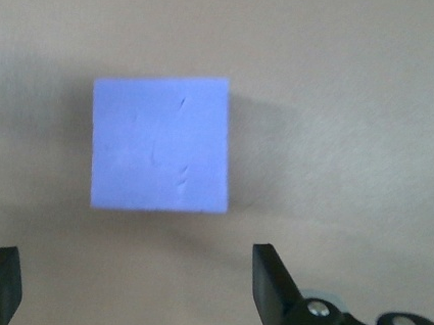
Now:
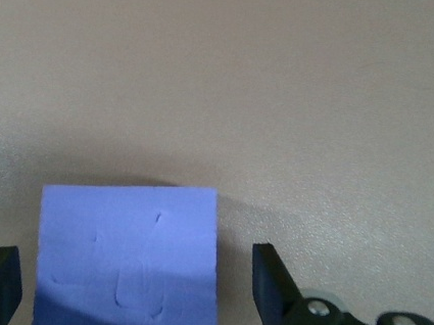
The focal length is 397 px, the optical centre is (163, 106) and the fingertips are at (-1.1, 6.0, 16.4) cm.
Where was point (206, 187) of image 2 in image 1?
[221, 77]
